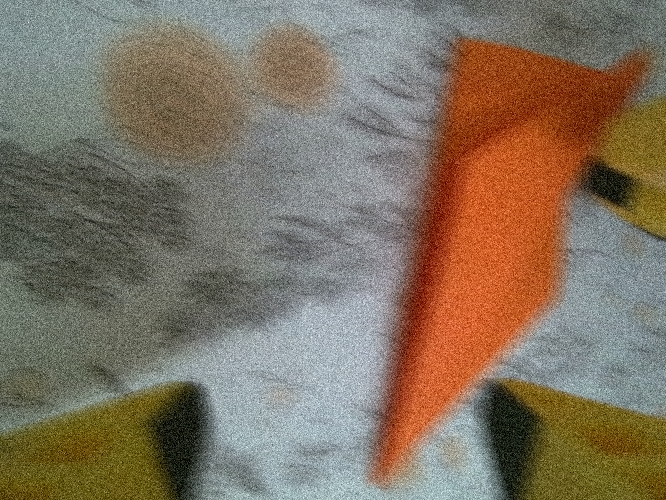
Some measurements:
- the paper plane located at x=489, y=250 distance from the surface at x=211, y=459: 0.136 metres.
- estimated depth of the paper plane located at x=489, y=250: 0.178 metres.
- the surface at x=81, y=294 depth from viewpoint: 0.113 metres.
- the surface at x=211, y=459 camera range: 0.131 metres.
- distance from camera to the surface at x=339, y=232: 0.152 metres.
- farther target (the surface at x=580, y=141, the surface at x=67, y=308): The surface at x=580, y=141.
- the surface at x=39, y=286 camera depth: 0.109 metres.
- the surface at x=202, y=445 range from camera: 0.093 metres.
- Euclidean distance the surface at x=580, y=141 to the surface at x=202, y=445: 0.205 metres.
